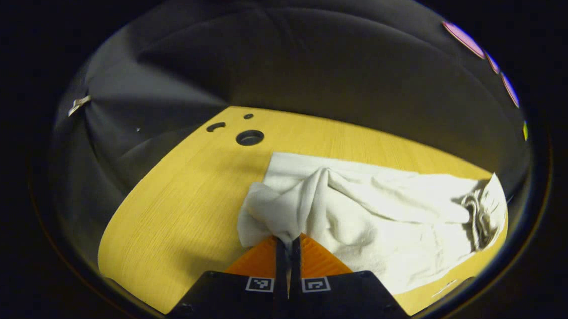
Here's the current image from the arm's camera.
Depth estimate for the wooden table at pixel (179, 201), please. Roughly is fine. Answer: ~7 inches.
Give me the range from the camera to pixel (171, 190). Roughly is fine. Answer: ~7 inches.
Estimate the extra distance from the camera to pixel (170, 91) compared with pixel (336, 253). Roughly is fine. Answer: ~7 inches.
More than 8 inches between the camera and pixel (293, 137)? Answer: Yes.
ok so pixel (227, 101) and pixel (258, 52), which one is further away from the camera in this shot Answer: Pixel (227, 101).
